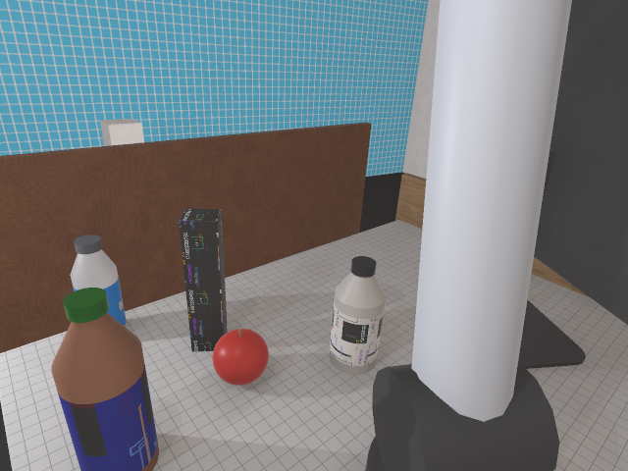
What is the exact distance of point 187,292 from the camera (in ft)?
1.63

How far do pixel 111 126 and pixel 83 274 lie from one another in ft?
4.09

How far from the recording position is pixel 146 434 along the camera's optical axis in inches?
14.39

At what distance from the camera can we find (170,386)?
482mm

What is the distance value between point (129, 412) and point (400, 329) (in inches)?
15.62

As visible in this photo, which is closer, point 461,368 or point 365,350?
point 461,368

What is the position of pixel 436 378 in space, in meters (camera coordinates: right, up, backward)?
(0.091, -0.107, -0.296)

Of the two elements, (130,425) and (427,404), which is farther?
(130,425)

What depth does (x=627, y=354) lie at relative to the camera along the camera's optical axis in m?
0.58

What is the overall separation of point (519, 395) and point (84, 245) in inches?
19.32

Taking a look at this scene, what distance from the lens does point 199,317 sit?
51.5cm

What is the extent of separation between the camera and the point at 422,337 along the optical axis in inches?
11.95

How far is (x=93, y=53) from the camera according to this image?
230.6cm

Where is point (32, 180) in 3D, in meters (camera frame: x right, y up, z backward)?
(-0.425, 0.084, -0.597)

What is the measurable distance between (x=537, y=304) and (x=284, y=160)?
0.58m

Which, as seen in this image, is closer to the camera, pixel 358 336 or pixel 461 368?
pixel 461 368

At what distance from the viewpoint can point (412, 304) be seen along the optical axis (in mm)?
669
